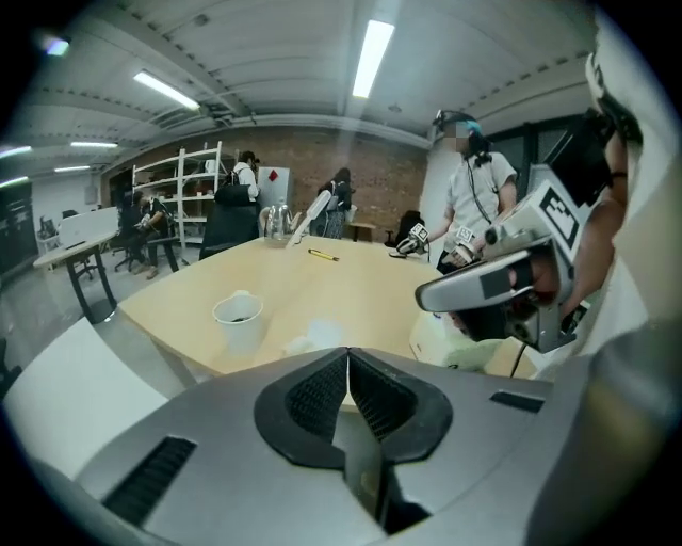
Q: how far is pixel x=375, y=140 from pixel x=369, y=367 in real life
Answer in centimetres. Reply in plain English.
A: A string stretched from pixel x=369, y=367 to pixel x=375, y=140 would measure 378.5 cm.
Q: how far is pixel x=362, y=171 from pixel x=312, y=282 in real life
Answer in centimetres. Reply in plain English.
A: A string stretched from pixel x=312, y=282 to pixel x=362, y=171 would measure 322.3 cm.
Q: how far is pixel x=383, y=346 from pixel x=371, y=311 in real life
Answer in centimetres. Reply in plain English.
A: A string stretched from pixel x=371, y=311 to pixel x=383, y=346 would measure 10.1 cm.
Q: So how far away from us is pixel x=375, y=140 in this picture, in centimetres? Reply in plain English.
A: The depth of pixel x=375, y=140 is 268.6 cm.
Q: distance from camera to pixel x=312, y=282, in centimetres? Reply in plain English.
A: Looking through the camera, pixel x=312, y=282 is about 45.5 cm away.
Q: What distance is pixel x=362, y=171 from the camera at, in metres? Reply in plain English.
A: From the lens, pixel x=362, y=171 is about 2.916 m away.
